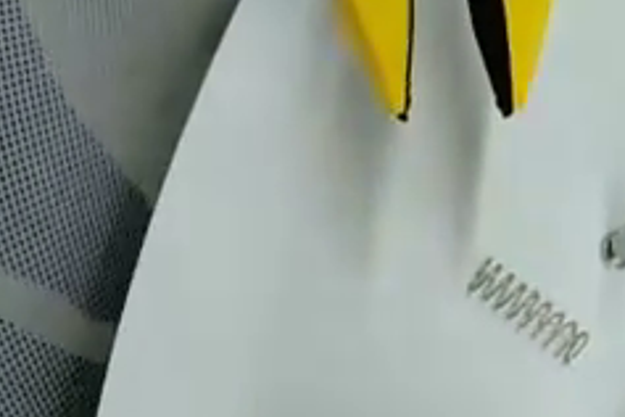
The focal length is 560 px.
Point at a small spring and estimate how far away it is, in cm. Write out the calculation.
Position in the image: (536, 318)
Edge pixels: (474, 271), (581, 349)
Span in the image = √((581 − 474)² + (349 − 271)²) = 132 px
Real span ≈ 5.4 cm
Depth = focal length × real span / span in the image = 560 × 5.4 / 132 = 22.9 cm
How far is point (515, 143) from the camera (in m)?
0.247
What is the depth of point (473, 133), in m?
0.249
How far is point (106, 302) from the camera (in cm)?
24.1
